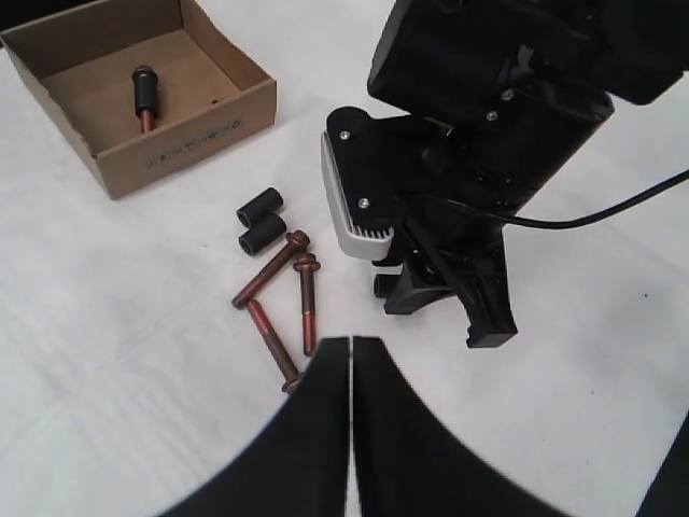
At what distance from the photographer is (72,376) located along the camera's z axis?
335mm

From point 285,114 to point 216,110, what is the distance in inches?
3.46

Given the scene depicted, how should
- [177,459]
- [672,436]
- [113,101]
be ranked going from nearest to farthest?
[177,459] → [672,436] → [113,101]

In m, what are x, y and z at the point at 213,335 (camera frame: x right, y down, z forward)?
(-0.089, 0.068, 0.362)

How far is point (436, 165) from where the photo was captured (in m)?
0.237

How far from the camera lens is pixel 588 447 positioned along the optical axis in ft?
1.186

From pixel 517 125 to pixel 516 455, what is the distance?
0.240m

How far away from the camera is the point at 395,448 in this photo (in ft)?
0.242

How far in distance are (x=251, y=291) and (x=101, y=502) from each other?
0.149m

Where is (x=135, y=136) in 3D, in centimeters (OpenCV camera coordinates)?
(-17.1, -8.1, 43.6)

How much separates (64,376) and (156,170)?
15.7cm

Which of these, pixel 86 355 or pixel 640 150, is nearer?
pixel 86 355

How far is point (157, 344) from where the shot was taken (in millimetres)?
353

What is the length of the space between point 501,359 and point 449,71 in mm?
251

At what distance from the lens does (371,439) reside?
0.079m

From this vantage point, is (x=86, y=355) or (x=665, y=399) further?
(x=665, y=399)

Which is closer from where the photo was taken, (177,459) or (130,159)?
(177,459)

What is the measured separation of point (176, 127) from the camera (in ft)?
1.259

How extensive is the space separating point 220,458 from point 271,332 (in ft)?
0.269

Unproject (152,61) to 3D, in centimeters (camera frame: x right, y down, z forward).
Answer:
(-17.3, -15.6, 48.0)

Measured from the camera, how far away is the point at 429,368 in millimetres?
374

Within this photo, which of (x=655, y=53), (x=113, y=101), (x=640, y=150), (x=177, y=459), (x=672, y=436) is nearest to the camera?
(x=655, y=53)

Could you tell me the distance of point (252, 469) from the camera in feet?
0.225
